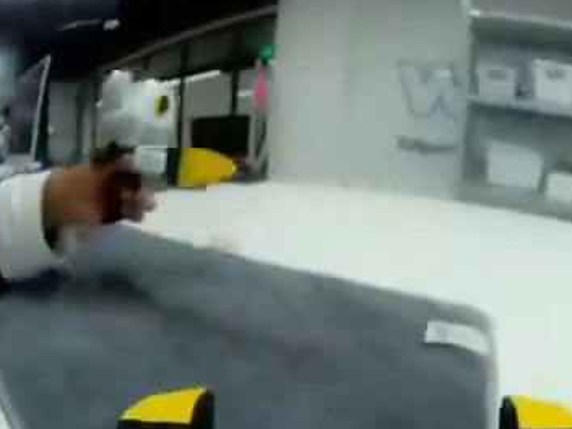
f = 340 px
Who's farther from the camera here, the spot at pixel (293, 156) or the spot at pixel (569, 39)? The spot at pixel (293, 156).
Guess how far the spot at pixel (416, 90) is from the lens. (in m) About 2.47 m.
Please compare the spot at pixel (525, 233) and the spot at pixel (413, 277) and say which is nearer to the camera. The spot at pixel (413, 277).
